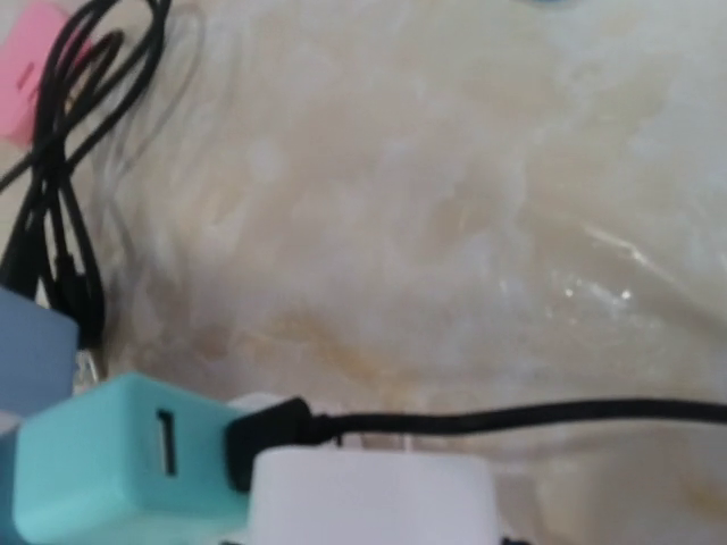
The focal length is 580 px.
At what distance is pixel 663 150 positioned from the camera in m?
0.13

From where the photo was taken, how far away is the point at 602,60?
13.7 centimetres

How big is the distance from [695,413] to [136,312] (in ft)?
0.56

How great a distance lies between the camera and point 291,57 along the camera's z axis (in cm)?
18.3

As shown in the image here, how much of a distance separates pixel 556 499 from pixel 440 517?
53mm

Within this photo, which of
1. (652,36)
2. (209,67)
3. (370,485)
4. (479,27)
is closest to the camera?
(370,485)

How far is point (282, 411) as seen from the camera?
0.11 meters

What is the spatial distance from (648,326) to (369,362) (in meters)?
0.07

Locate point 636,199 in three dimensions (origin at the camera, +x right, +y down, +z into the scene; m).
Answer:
(0.065, -0.017, 0.128)

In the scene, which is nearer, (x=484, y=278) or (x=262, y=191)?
(x=484, y=278)

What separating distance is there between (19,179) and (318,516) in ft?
0.78

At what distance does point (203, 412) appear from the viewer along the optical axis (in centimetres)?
10.8

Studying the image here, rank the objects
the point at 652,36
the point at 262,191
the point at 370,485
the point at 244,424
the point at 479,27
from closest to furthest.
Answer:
the point at 370,485, the point at 244,424, the point at 652,36, the point at 479,27, the point at 262,191

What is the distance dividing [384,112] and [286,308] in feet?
0.21

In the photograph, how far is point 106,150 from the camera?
0.22 m

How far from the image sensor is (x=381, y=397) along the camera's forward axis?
0.15 m

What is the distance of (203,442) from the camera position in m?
0.10

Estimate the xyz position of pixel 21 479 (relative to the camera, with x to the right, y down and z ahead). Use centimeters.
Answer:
(-6.4, 3.9, 9.7)

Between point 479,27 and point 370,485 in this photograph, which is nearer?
point 370,485

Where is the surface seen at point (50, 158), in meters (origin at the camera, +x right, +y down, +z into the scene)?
(-0.109, -0.041, 0.190)

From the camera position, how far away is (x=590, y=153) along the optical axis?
0.441 feet

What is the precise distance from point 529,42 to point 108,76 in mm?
173

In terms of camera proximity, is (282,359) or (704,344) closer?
(704,344)
